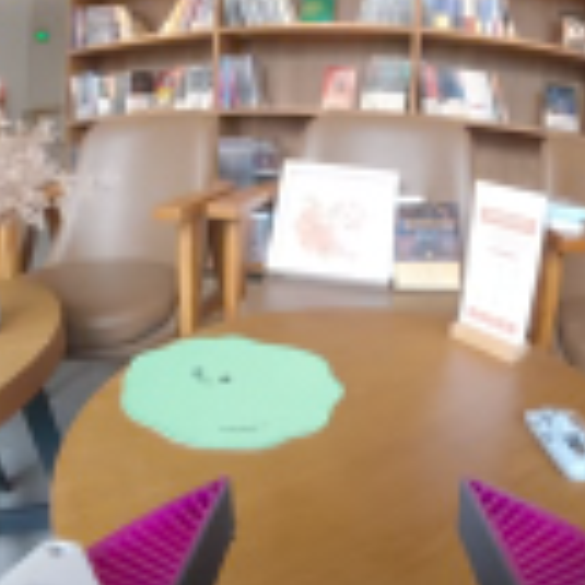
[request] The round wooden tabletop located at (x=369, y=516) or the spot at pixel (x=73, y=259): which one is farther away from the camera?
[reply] spot at pixel (x=73, y=259)
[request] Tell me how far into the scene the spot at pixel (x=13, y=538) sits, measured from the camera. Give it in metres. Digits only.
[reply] 0.785
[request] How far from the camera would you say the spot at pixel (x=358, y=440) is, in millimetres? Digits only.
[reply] 438
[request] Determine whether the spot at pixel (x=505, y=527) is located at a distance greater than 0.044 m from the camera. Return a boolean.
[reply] True
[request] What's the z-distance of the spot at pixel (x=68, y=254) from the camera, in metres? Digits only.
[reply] 1.316
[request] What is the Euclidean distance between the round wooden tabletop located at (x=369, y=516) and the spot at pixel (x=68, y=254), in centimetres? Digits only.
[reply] 124.9
